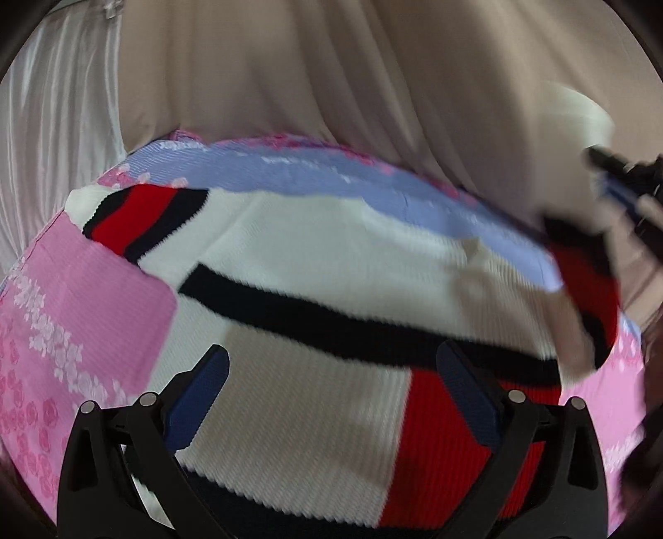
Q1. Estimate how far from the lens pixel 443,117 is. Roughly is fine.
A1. 338 mm

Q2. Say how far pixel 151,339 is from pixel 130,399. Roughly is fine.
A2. 68 mm

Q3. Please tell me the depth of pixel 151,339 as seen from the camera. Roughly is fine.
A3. 203 mm

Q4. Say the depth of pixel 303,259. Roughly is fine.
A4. 294 mm

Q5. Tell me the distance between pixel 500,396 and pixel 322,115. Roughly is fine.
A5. 541 mm

